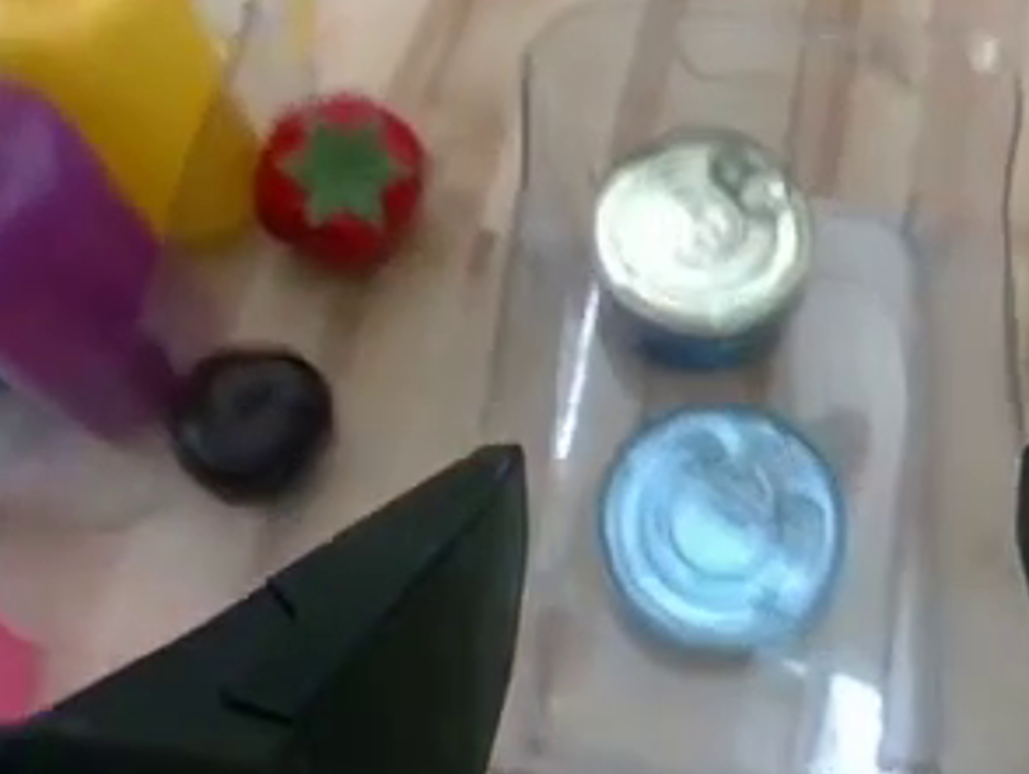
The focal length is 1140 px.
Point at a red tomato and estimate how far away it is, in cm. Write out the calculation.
Position in the image: (344, 159)
Edges: (316, 262), (363, 97)
Apparent size = √((363 - 316)² + (262 - 97)²) = 172 px
Actual size ≈ 6.5 cm
Depth = focal length · actual size / apparent size = 1140 · 6.5 / 172 = 43.1 cm
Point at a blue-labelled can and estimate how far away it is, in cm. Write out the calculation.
Position in the image: (705, 229)
Edges: (703, 131), (703, 365)
Apparent size = 365 - 131 = 234 px
Actual size ≈ 9.1 cm
Depth = focal length · actual size / apparent size = 1140 · 9.1 / 234 = 44.3 cm
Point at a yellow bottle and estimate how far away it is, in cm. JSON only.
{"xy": [64, 8], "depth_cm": 35.0}
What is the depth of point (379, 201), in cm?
42.7
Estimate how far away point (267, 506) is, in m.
0.42
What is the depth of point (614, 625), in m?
0.41
